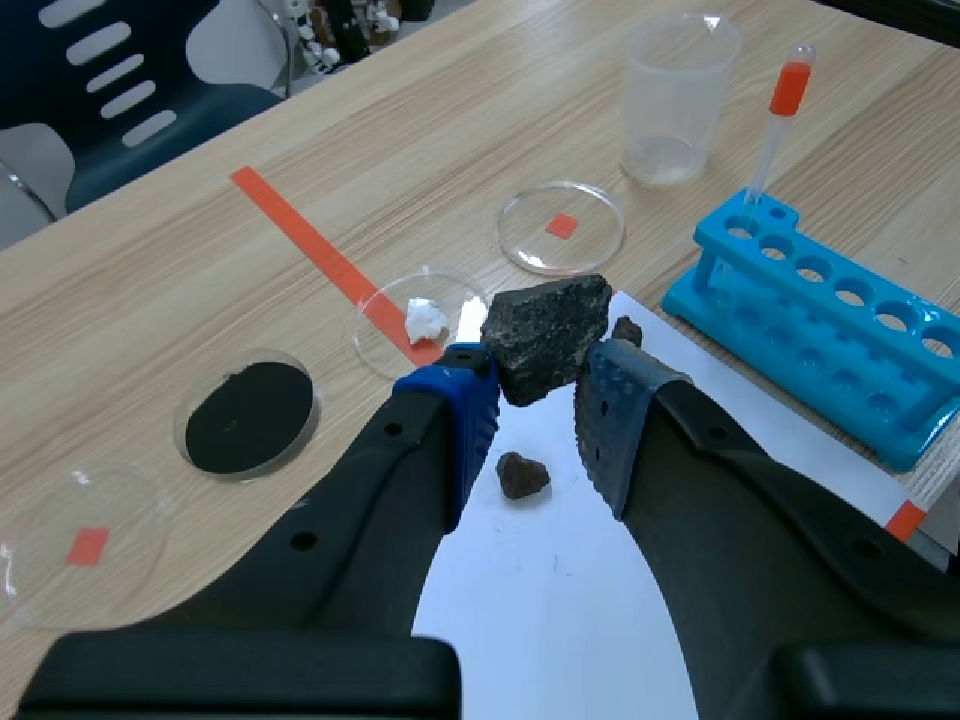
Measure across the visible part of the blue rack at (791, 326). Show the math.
True size ≈ 7.4 cm
Opposite edges: (781, 385), (863, 267)
Apparent size = √((863 − 781)² + (385 − 267)²) = 144 px
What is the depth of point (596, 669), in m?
0.271
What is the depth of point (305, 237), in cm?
45.5
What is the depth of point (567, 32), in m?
0.585
